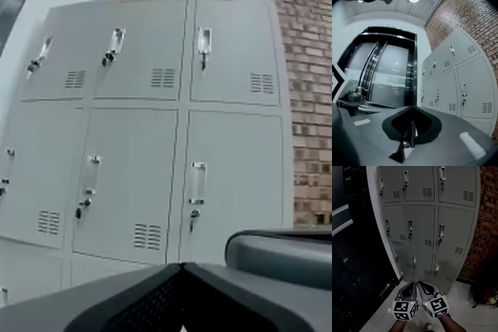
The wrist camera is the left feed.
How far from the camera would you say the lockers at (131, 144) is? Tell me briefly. Approximately 0.584 metres.
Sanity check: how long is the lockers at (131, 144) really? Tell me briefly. It's 0.410 metres long.
